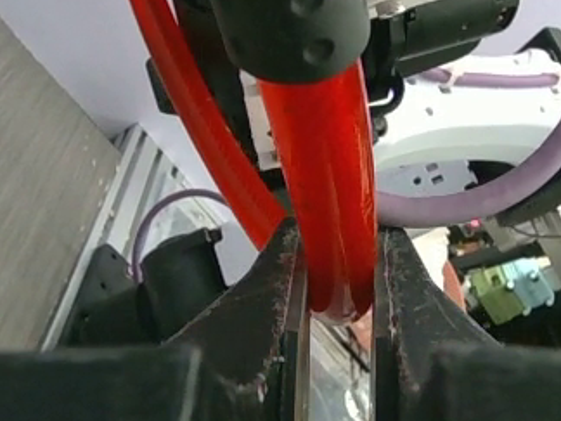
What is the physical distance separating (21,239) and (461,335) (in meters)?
0.542

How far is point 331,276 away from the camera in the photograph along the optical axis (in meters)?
0.117

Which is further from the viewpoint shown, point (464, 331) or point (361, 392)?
point (361, 392)

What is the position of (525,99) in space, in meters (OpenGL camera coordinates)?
(0.141, 0.063, -0.375)

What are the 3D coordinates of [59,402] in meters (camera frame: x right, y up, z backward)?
(-0.011, -0.009, -0.035)

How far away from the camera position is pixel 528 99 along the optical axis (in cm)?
37.7

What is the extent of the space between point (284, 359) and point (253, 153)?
185mm

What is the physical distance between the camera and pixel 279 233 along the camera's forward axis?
13.4 centimetres

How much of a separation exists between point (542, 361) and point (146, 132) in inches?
32.38

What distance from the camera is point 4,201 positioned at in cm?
57.6

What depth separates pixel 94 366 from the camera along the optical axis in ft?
0.120

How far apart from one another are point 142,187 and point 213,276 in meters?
0.290

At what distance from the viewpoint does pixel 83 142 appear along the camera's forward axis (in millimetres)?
714

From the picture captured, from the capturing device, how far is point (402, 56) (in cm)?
24.2

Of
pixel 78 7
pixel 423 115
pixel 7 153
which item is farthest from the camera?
pixel 78 7

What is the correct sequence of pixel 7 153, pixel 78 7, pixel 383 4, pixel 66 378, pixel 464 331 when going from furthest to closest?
pixel 78 7 → pixel 7 153 → pixel 383 4 → pixel 464 331 → pixel 66 378

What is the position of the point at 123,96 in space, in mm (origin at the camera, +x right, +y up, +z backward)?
(-180, 133, -800)

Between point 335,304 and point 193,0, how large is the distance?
5.01 inches

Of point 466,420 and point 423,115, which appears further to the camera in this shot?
point 423,115

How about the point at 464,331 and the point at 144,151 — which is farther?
the point at 144,151

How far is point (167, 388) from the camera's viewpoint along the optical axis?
4.1cm

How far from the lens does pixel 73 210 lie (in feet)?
2.135

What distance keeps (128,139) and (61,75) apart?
10.3 centimetres
